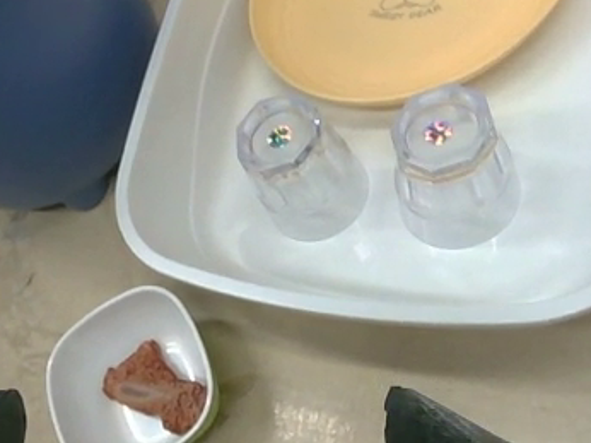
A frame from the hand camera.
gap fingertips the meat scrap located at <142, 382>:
10 inches
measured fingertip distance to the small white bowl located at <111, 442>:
11 inches
